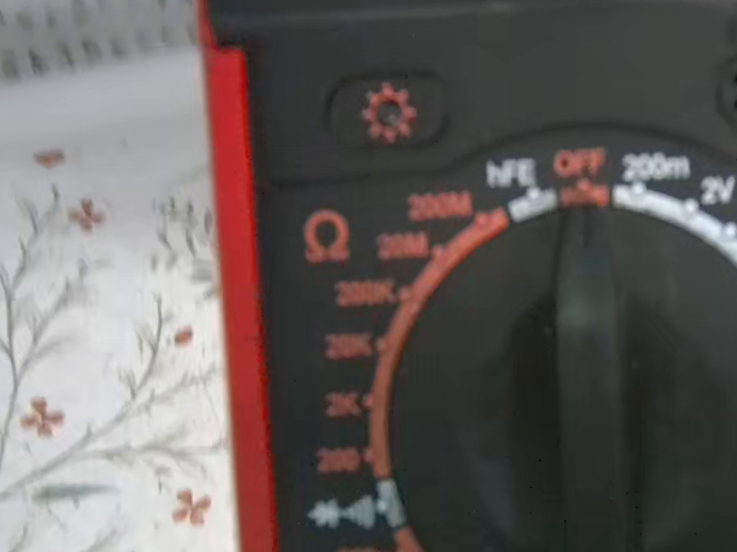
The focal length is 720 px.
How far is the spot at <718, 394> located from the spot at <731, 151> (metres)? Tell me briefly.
Straight line: 0.023 meters.
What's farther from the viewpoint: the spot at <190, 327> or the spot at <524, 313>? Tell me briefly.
the spot at <190, 327>
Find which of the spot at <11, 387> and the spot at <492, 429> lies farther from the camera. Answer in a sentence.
My answer is the spot at <11, 387>.
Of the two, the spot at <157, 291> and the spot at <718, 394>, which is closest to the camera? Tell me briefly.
Should be the spot at <718, 394>.
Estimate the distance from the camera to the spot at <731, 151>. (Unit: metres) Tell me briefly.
Approximately 0.066 meters.
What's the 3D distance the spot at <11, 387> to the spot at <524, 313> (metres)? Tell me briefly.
About 0.297 meters, straight-line.
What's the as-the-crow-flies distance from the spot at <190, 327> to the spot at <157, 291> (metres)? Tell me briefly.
Close to 0.018 meters.
